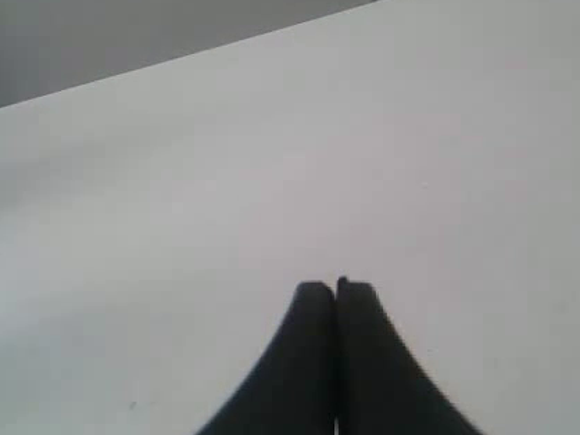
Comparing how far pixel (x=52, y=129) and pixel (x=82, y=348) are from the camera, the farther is pixel (x=52, y=129).
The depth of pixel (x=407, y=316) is 34.6 centimeters.
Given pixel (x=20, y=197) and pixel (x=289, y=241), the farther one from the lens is pixel (x=20, y=197).
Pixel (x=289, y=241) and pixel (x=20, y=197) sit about 25.0 centimeters from each other.
